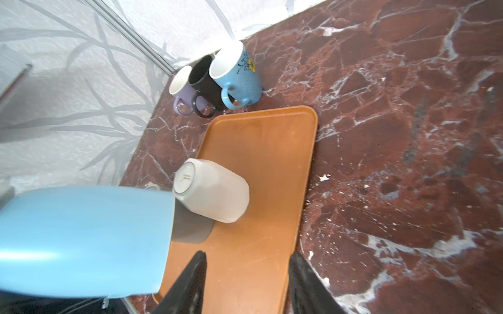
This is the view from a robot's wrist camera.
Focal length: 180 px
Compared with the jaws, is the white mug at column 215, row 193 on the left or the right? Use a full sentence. The white mug at column 215, row 193 is positioned to the gripper's left.
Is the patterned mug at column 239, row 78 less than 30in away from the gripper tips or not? yes
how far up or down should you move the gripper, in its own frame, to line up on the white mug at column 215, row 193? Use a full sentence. In the gripper frame, the vertical correction needed to align with the white mug at column 215, row 193 is 6.6cm down.
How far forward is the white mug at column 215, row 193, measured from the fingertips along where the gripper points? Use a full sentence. In the gripper's forward direction, the gap from the tips to the white mug at column 215, row 193 measures 14.1cm.
